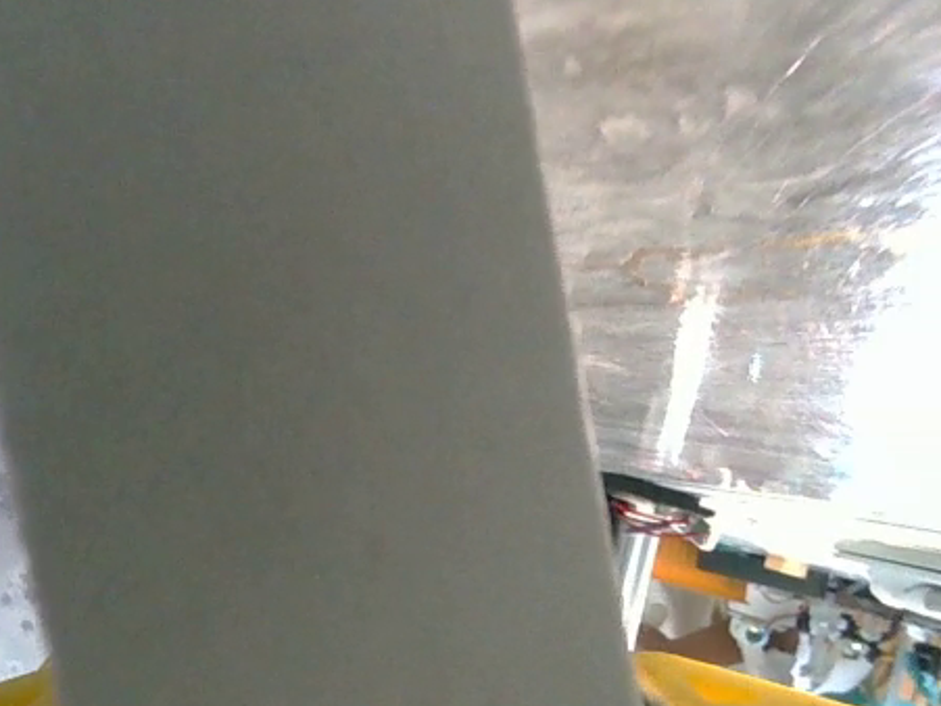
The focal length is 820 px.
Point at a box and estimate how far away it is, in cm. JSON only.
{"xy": [288, 410], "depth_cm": 5.5}
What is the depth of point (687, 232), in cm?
9.5
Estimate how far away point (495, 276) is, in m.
0.056
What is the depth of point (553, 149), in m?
0.084
